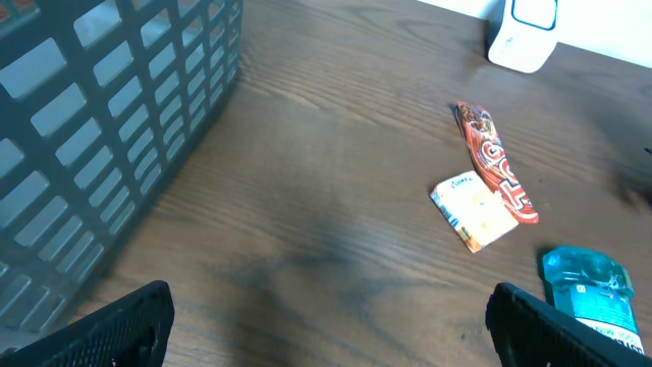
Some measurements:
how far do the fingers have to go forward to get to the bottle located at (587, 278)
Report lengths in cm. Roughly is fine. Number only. 17
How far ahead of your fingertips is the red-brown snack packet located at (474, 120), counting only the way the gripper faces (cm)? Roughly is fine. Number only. 33
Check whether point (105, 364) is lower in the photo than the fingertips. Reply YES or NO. YES
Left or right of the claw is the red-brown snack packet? right
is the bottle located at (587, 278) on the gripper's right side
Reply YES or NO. YES
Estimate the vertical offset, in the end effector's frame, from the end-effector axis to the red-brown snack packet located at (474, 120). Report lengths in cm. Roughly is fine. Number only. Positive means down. 4
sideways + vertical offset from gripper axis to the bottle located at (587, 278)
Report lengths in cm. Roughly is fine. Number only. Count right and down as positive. (25, 14)
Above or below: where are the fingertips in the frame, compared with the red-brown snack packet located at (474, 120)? below
